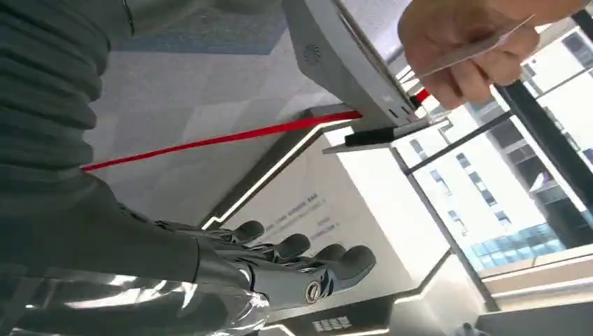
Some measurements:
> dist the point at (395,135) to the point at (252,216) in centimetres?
380 centimetres
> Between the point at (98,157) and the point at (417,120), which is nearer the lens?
The point at (417,120)
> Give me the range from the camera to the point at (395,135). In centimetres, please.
107 centimetres
